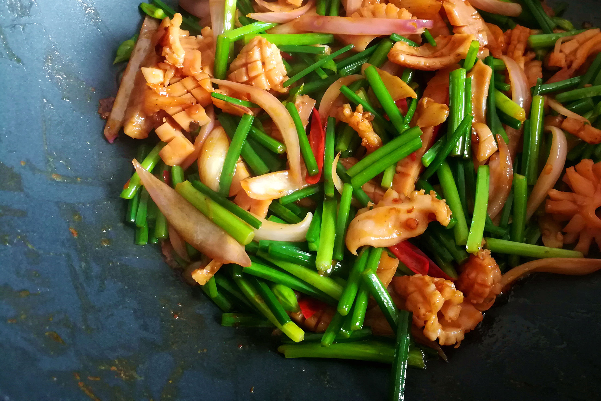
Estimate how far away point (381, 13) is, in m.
0.286
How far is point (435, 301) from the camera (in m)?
0.236
